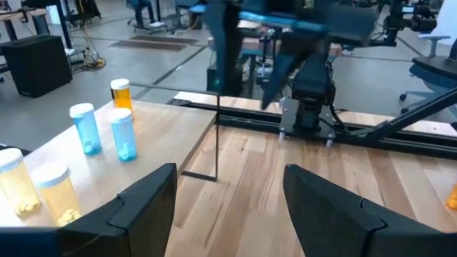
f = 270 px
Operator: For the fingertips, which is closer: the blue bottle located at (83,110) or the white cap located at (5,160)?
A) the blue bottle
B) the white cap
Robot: B)
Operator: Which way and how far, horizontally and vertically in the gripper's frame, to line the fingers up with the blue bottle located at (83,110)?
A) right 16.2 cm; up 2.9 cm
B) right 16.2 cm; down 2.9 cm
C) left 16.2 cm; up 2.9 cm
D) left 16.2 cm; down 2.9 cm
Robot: D)
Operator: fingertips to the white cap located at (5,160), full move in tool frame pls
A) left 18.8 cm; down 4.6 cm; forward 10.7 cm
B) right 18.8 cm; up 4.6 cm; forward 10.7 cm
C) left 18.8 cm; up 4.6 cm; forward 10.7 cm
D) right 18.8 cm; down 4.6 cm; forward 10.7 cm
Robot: A)
